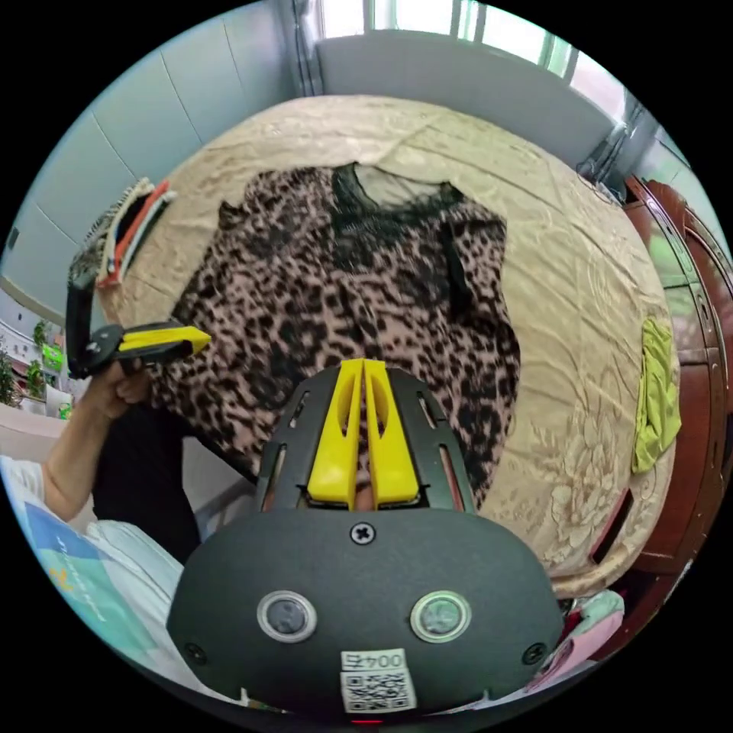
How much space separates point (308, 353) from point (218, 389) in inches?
7.12

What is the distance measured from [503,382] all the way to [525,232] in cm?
45.2

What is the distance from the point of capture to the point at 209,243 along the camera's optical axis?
1.256 ft

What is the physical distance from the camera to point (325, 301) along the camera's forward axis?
37.5cm

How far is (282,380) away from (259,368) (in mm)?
50

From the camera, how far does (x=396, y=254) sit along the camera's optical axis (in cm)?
39.7

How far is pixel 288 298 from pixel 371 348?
0.617 feet

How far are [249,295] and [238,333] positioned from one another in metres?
0.085

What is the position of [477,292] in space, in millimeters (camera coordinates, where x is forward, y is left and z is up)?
(354, -204, 151)

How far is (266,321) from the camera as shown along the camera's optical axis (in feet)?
1.177

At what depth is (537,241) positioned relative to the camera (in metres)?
0.411

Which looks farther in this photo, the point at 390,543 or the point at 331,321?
the point at 331,321

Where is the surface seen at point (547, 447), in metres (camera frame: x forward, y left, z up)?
(0.315, -0.352, -0.149)

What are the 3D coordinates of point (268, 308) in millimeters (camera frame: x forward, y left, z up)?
(361, 188, 118)

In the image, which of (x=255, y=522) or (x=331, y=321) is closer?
(x=255, y=522)

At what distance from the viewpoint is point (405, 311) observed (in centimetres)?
37.1

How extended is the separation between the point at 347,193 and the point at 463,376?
512mm

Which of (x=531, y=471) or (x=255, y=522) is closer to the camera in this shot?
(x=255, y=522)

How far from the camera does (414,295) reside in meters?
0.378

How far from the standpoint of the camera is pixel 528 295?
0.379 metres

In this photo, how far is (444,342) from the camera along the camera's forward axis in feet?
1.182
